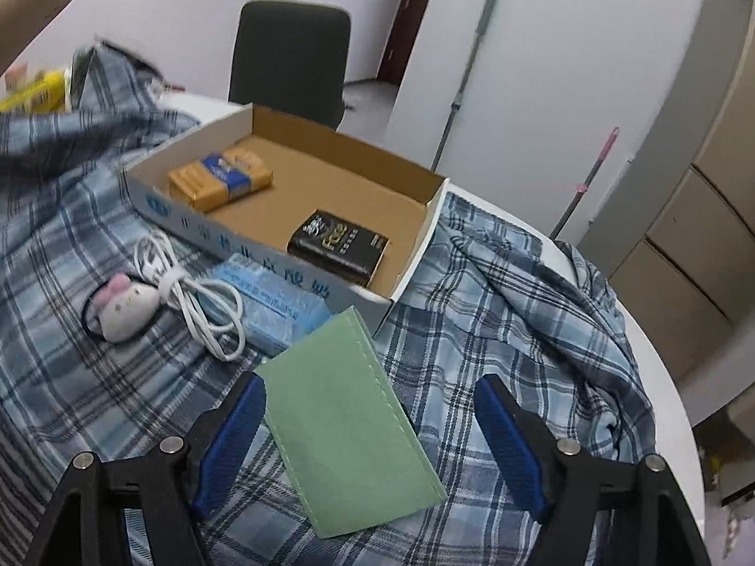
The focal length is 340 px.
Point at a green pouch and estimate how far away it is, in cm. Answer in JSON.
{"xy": [348, 428], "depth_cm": 13.9}
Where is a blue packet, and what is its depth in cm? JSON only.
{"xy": [272, 305], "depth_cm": 19.1}
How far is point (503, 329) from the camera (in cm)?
25.6
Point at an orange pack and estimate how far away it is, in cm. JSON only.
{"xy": [219, 179], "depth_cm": 26.4}
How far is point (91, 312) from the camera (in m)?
0.17
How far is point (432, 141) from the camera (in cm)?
129.0
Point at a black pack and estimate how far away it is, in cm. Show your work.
Position in the image: (339, 246)
Endpoints: (298, 227), (378, 264)
Apparent size = sqrt((378 - 298)^2 + (264 - 227)^2) = 88 px
Actual size ≈ 6.5 cm
Distance from the camera = focal length * actual size / apparent size = 340 * 6.5 / 88 = 25.1 cm
